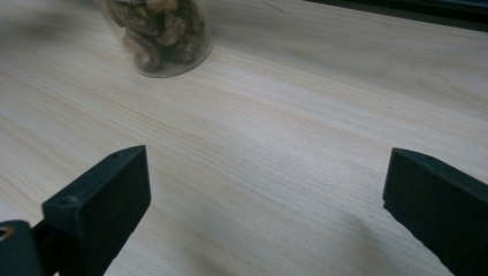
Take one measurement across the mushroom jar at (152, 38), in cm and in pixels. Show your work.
True size ≈ 6.2 cm
Opposite edges: (116, 38), (210, 38)
Size in pixels = 210 − 116 = 94 px
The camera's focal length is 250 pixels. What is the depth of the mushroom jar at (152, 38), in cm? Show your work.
Depth = focal length × true size ÷ size in pixels = 250 × 6.2 ÷ 94 = 16.5 cm
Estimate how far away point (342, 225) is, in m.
0.107
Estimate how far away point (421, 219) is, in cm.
7.4
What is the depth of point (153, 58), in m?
0.166
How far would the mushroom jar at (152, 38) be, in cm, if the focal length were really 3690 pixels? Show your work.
Depth = focal length × true size ÷ size in pixels = 3690 × 6.2 ÷ 94 = 243.4 cm
